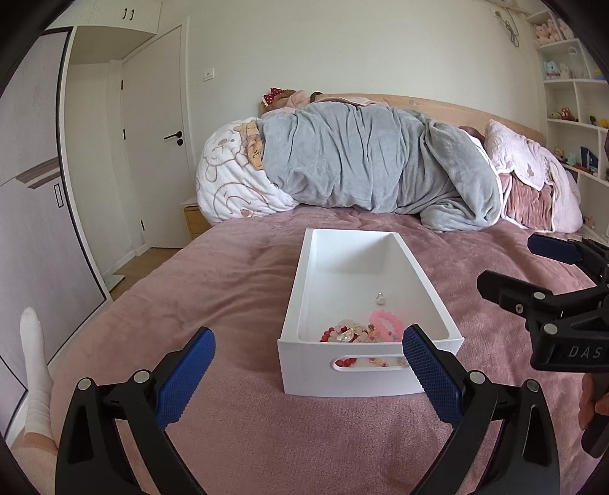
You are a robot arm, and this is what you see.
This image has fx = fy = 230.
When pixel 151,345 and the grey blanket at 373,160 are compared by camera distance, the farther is the grey blanket at 373,160.
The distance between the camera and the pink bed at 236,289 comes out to 41.3 cm.
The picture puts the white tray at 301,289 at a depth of 27.4 cm.
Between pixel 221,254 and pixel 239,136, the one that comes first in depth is pixel 221,254.
